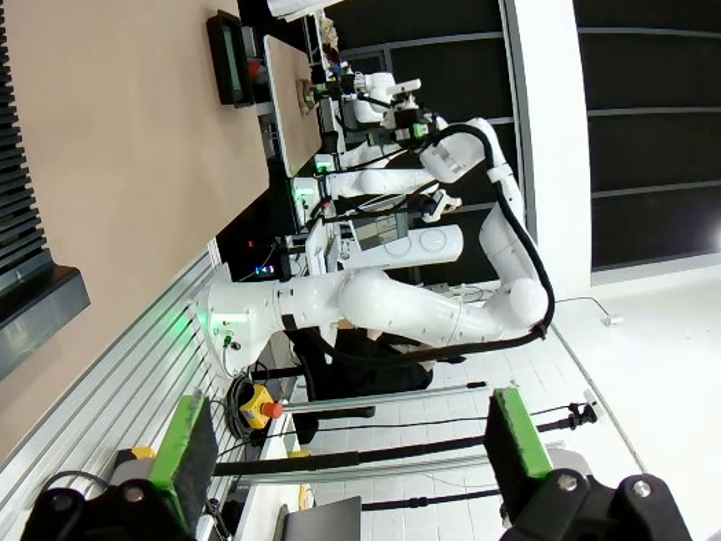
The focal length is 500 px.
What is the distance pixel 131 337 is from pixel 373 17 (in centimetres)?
443.0

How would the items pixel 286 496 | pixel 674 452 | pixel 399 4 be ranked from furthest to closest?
pixel 399 4
pixel 674 452
pixel 286 496

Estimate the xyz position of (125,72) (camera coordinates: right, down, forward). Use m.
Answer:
(-0.272, -0.229, 0.502)

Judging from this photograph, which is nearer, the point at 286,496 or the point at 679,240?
the point at 286,496

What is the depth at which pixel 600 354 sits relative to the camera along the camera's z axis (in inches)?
156.30

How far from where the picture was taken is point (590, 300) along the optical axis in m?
4.90

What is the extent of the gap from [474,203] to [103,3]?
15.867 feet

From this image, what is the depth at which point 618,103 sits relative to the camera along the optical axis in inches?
176.22

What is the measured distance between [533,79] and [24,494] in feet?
15.92

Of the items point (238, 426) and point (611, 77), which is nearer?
point (238, 426)

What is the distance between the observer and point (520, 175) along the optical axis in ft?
16.01

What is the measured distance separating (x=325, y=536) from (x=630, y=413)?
301.6 cm

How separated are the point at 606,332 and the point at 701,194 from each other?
88.79 inches

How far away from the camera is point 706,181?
4.73 meters

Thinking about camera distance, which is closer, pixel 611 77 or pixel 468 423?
pixel 468 423

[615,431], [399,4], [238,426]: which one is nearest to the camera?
[238,426]

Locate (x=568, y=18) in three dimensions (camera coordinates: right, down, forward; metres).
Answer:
(2.001, -2.394, 4.050)

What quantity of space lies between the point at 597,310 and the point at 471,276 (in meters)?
1.42

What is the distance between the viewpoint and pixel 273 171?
6.643ft

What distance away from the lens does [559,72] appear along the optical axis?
4.27 metres

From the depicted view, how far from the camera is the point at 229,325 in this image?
3.335 feet

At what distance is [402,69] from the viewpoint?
4540 millimetres

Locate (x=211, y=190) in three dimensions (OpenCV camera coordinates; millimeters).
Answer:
(-238, -127, 764)
